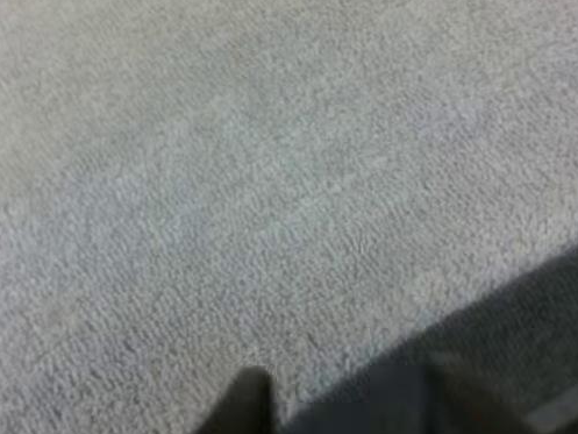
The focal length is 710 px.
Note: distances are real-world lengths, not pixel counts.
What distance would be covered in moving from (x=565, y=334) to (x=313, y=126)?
13.0 cm

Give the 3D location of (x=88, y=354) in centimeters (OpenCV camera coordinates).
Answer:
(-7.2, 5.0, 25.8)

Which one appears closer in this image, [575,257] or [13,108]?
[575,257]

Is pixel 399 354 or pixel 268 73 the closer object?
pixel 399 354

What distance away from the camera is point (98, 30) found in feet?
1.135

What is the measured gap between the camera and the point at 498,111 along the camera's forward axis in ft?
0.920

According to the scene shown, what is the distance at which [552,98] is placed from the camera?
0.280m

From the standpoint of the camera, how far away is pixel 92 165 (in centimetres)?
30.4

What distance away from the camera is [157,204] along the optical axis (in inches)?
11.28

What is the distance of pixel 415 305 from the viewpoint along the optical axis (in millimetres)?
245

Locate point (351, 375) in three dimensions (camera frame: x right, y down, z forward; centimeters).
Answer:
(2.1, 5.2, 23.2)

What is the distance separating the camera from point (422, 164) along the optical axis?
0.273 m

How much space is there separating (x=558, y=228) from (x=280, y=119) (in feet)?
0.385

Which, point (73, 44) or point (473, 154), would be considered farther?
point (73, 44)

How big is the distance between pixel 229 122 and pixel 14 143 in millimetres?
98

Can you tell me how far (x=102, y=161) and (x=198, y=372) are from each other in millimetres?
108

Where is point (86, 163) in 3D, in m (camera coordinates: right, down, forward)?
(-0.086, -0.022, 0.305)

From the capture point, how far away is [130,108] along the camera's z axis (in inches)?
12.42

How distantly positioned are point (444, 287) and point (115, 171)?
0.473 ft

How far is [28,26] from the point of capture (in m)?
0.359

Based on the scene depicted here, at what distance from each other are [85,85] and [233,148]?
3.31 inches
